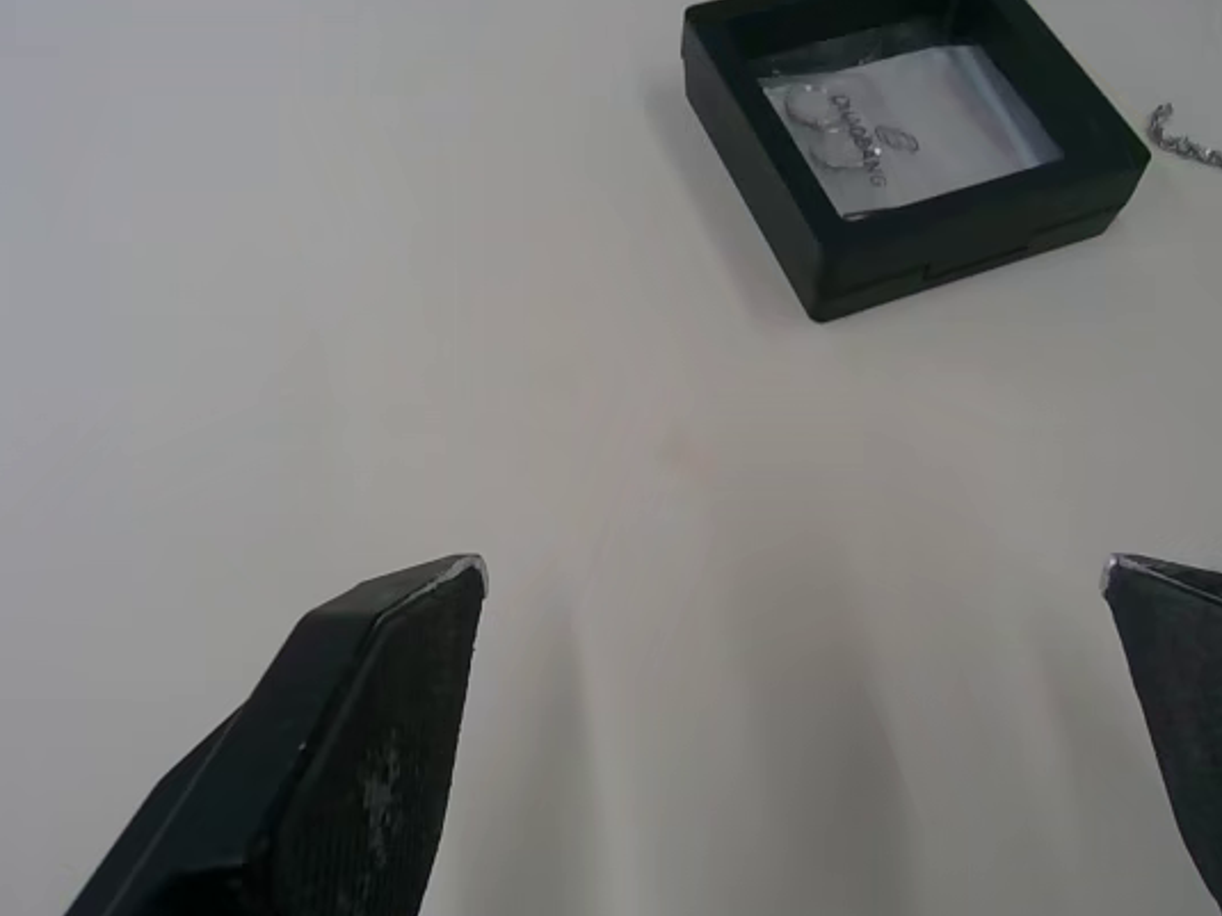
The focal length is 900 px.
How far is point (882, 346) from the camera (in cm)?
17.3
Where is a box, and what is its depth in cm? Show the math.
Pixel: (832, 177)
Edge pixels: (731, 172), (1075, 63)
Size in the image = sqrt((1075 - 731)^2 + (172 - 63)^2) = 361 px
Real size ≈ 7.3 cm
Distance from the camera = focal length * real size / size in the image = 900 * 7.3 / 361 = 18.2 cm
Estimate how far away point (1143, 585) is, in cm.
9.4
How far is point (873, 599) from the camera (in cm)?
14.9
